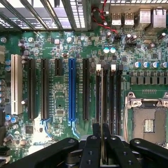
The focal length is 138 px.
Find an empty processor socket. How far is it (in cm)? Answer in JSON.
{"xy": [148, 120], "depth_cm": 20.7}
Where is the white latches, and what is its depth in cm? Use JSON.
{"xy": [99, 67], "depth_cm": 19.1}
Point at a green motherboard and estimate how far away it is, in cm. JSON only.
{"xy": [59, 45], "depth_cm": 20.8}
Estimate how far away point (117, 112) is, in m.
0.21
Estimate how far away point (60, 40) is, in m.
0.21
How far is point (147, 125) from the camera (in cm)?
20.7
